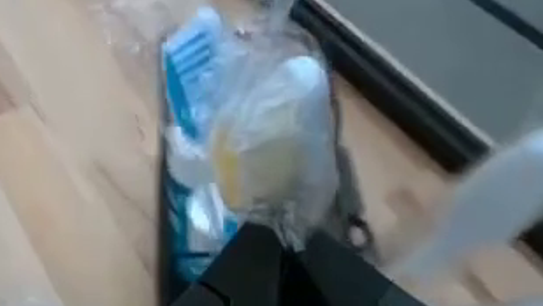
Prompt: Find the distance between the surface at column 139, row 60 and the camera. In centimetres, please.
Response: Depth: 38.5 centimetres.

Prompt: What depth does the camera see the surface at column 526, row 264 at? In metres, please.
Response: 0.323 metres or so.

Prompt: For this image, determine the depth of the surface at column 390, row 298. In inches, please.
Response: About 2.8 inches from the camera.

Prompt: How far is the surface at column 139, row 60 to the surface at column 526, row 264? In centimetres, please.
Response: About 26.7 centimetres, straight-line.

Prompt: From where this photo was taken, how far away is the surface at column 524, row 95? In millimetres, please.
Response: The surface at column 524, row 95 sits about 1683 millimetres away.

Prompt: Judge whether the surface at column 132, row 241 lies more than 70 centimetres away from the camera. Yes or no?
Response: no

